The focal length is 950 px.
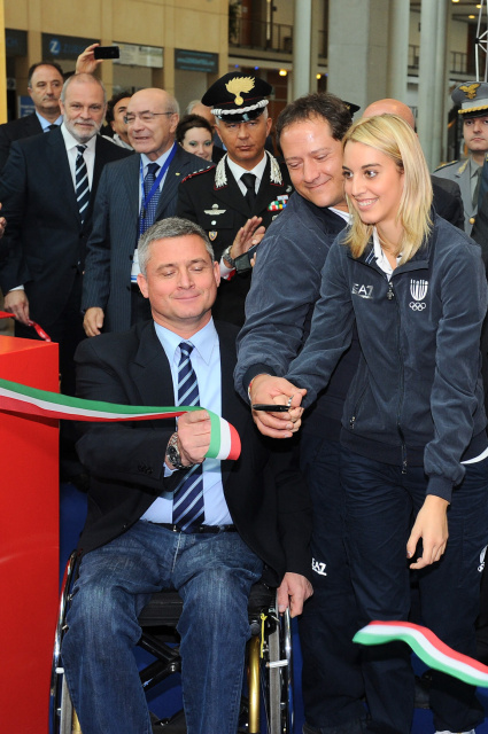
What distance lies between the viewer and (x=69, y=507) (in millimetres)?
4473

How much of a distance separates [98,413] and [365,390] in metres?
0.63

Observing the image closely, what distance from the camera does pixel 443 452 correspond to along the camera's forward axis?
78.3 inches

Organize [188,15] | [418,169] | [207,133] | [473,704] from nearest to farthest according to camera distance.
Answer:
1. [418,169]
2. [473,704]
3. [207,133]
4. [188,15]

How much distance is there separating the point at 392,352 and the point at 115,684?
96cm

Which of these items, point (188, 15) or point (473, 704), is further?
point (188, 15)

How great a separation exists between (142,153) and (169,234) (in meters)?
1.74

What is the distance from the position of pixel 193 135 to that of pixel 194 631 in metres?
4.45

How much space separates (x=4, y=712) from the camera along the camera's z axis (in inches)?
93.9

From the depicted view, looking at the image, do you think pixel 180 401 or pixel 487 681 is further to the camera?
pixel 180 401

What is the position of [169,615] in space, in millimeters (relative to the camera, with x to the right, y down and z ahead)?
(-178, 592, 2271)

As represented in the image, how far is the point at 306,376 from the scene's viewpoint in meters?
2.26

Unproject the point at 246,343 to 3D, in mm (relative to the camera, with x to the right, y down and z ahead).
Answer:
(6, -58, 2357)

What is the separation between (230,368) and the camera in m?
2.56

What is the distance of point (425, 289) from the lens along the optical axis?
2.05 meters

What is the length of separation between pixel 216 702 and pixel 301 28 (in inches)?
326

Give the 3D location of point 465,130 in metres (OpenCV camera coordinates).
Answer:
(1.05, -1.12, 4.51)

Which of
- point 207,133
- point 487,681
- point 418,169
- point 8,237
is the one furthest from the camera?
point 207,133

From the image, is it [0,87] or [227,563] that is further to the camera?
[0,87]

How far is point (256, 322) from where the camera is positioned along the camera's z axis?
2.38 meters

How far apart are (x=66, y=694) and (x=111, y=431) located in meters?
0.62

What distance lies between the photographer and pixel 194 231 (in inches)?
103

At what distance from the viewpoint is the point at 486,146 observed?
4402 mm
